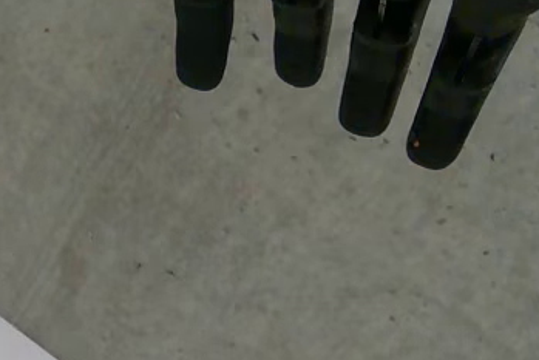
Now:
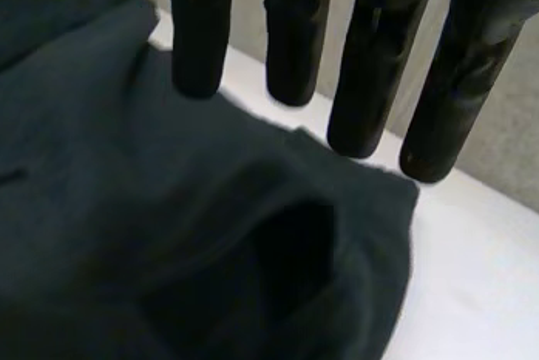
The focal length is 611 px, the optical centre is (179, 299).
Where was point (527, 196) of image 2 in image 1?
out of view
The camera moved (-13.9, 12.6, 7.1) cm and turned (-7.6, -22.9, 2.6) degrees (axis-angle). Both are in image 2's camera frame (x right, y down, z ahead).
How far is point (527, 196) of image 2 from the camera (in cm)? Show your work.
Same point in image 1: out of view, so can't triangulate
Depth ~ 63.3 cm
